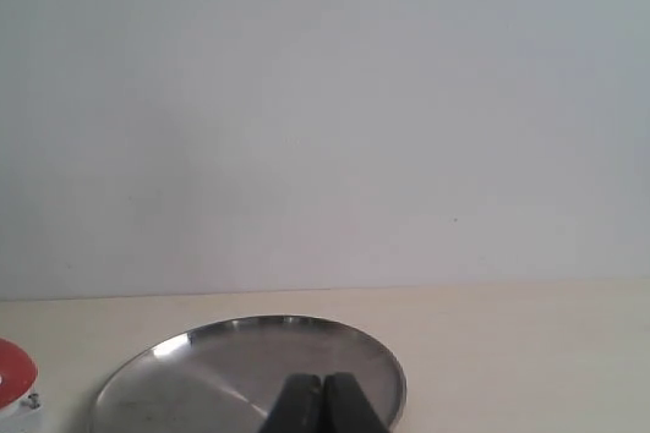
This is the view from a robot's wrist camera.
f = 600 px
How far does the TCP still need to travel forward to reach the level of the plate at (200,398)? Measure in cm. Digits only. 33.2
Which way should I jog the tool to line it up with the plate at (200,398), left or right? left
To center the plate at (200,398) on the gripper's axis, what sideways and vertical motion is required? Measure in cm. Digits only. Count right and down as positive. -9.5, 21.9
